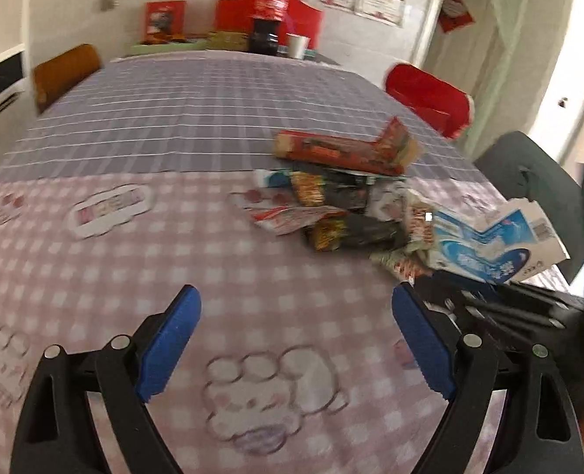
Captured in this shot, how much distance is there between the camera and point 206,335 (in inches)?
5.97

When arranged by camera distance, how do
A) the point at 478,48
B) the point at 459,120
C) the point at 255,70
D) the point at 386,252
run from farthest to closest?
the point at 478,48 → the point at 459,120 → the point at 255,70 → the point at 386,252

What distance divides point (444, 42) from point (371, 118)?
2.082m

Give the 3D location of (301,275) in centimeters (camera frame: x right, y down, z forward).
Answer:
(0.7, 2.8, 19.6)

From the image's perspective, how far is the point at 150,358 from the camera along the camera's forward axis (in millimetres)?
69

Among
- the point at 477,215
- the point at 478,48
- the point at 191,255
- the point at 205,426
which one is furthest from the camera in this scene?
the point at 478,48

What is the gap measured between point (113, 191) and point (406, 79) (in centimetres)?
114.0

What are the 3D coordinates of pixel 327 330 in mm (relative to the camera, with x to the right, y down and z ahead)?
(23, 62, 169)

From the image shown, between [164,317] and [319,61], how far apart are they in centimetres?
104.4

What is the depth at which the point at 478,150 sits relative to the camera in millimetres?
1741

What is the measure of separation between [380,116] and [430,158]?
150 mm

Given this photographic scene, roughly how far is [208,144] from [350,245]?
0.667 feet

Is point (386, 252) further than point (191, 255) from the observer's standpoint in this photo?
Yes

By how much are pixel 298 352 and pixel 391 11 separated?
1509 millimetres

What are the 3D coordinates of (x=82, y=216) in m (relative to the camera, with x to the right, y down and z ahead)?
(-0.188, -0.014, 0.188)

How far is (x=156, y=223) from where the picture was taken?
0.203m

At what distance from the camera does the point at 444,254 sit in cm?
22.4

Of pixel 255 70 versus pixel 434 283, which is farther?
pixel 255 70

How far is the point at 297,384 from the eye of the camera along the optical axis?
0.141 m

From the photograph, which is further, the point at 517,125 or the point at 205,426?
the point at 517,125

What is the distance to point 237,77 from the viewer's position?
20.34 inches

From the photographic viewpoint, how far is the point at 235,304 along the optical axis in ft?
0.560

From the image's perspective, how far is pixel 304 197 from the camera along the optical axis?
23.6cm
